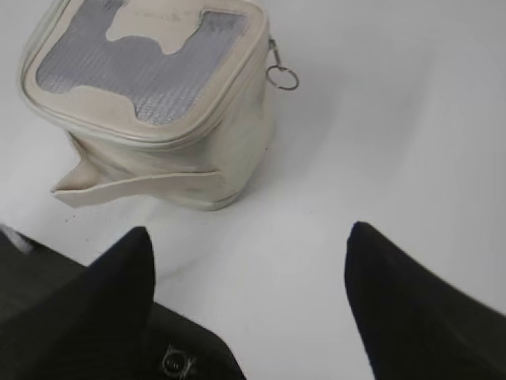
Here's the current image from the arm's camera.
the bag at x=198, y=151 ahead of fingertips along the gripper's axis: 14.7 cm
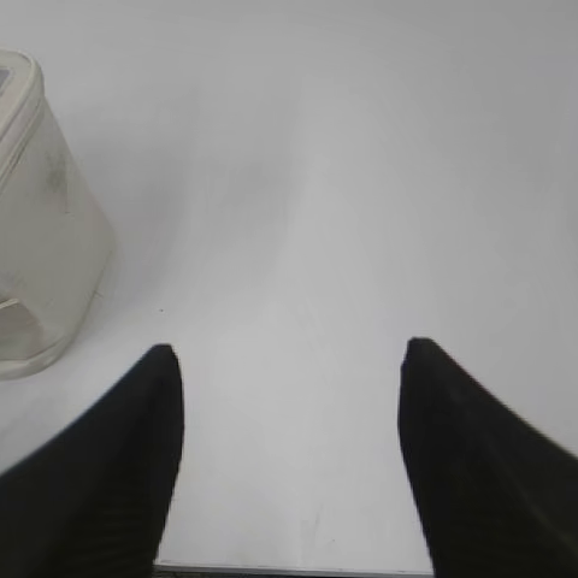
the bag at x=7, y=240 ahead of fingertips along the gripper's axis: 17.9 cm
